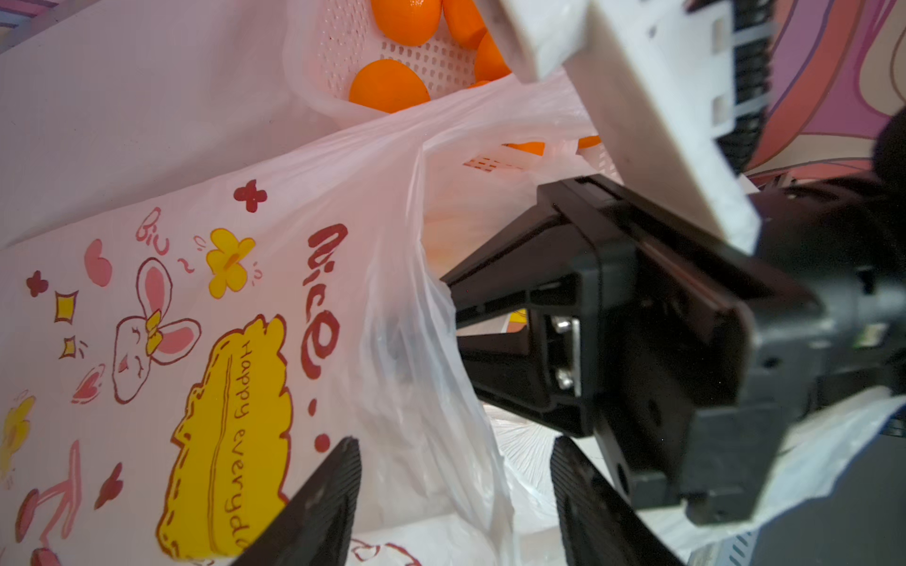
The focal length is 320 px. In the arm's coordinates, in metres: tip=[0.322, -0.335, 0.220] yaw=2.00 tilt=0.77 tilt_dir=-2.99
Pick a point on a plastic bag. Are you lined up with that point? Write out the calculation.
Plastic bag: at (262, 274)
Spot straight below the gripper: (397, 398)
Gap right in the picture ≈ -0.087 m
Gap up in the picture ≈ 0.073 m
Picture right, in the arm's axes = (cos(yaw), sin(yaw)) = (cos(2.00), sin(2.00)) = (-0.416, 0.909)
Picture up, in the arm's axes = (-sin(yaw), cos(yaw)) = (-0.909, -0.416)
Move = gap right × picture right + gap up × picture up = -0.087 × (-0.416, 0.909) + 0.073 × (-0.909, -0.416) = (-0.030, -0.109) m
Goal = tip + move = (0.322, -0.335) + (-0.030, -0.109) = (0.292, -0.444) m
Distance to move = √((-0.030)² + (-0.109)²) = 0.113 m
Lined up (within 0.02 m)? 0.113 ≥ 0.02, so no
